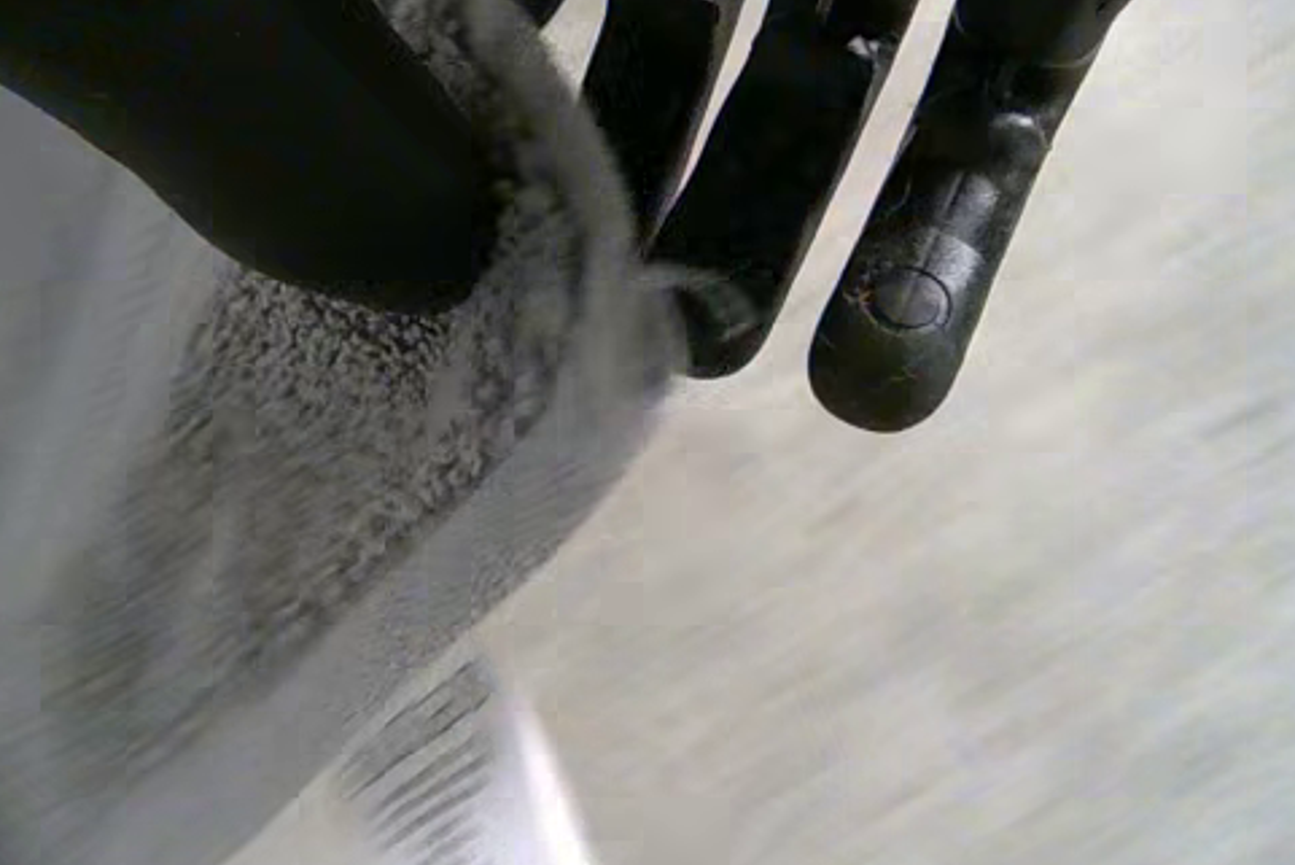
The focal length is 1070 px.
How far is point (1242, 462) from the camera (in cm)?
63.1
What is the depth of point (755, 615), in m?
0.584
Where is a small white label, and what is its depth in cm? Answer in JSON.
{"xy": [477, 847], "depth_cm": 53.5}
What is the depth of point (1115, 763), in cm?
58.6
